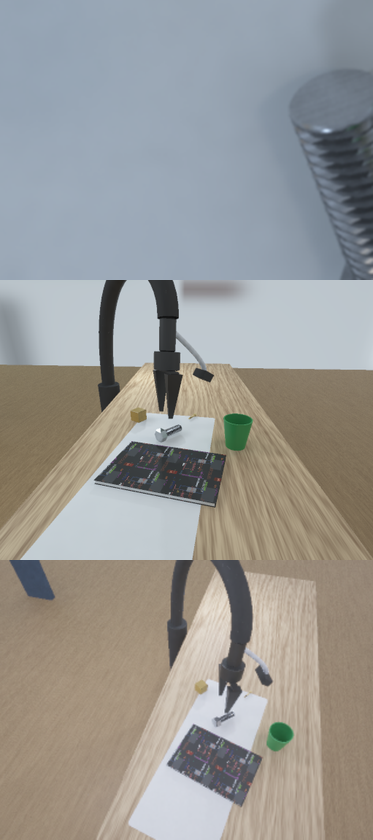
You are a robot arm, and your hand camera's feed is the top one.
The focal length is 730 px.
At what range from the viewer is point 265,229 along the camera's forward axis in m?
0.187

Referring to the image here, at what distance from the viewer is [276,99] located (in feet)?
0.537

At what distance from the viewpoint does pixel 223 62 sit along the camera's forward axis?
15.7cm

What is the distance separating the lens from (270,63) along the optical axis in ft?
0.519

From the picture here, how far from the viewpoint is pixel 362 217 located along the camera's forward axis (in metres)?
0.154

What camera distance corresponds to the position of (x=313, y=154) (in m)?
0.147

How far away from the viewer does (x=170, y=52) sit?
15.5 cm

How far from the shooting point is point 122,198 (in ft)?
0.583
